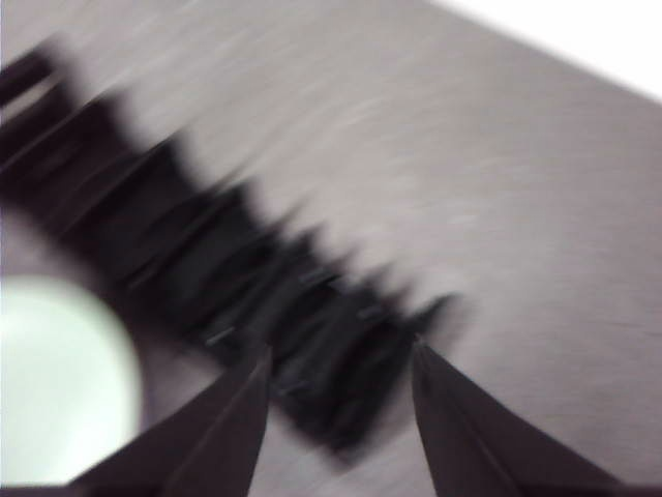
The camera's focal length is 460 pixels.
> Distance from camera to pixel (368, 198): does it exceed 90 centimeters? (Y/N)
N
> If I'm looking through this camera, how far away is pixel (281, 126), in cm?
Estimated at 48.2 centimeters.
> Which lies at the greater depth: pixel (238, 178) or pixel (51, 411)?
Pixel (238, 178) is the farther one.
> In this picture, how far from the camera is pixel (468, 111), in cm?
The depth is 51.3 centimeters.
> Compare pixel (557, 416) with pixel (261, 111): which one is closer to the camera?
The closer one is pixel (557, 416).
